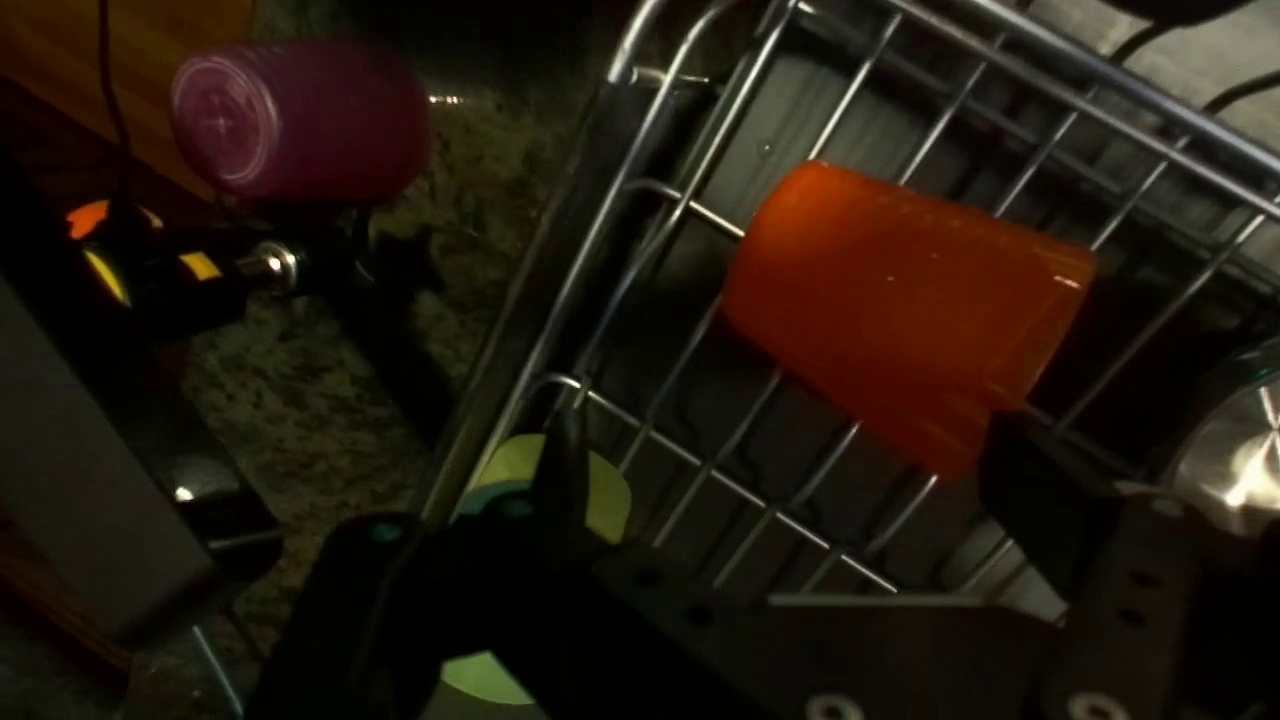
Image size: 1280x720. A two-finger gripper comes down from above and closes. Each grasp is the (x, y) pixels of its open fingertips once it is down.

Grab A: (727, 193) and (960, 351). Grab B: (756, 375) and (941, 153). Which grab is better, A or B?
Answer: B

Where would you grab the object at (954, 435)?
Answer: [[829, 420], [982, 182]]

